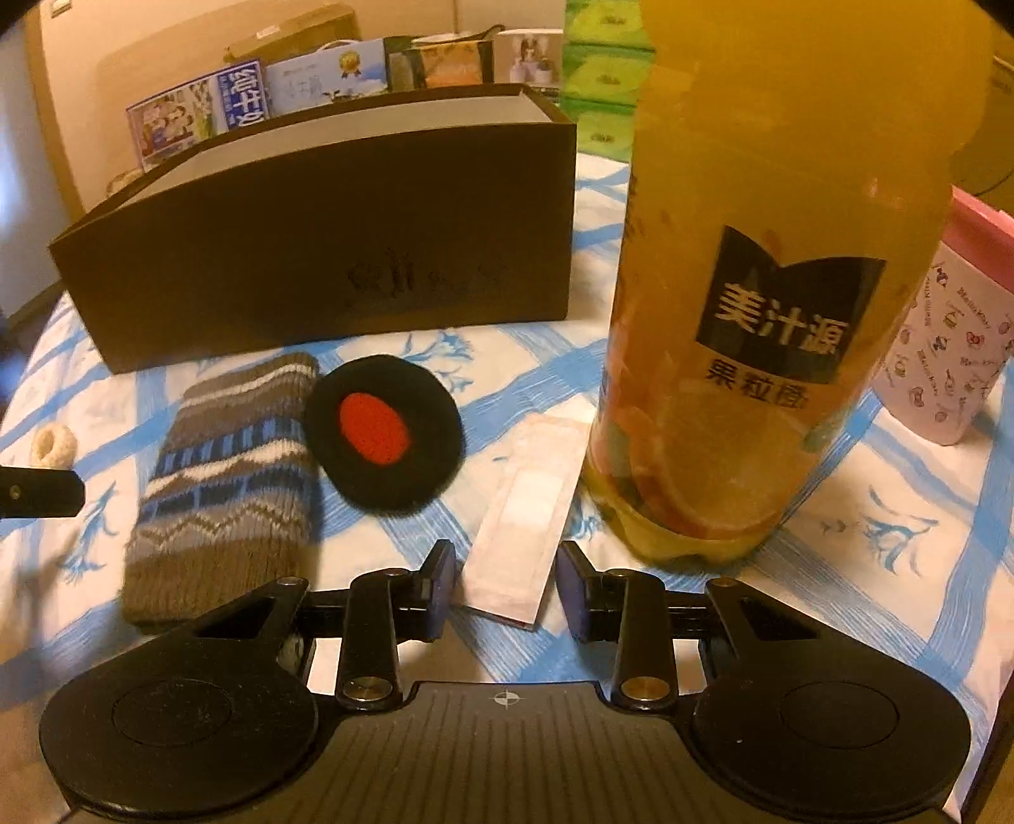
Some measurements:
Of the flat white packet and the tall orange juice bottle, the lower depth value goes to the tall orange juice bottle.
To fit around the flat white packet, the fingers should spread three centimetres.
Looking through the camera, the open brown box is about twenty-two centimetres away.
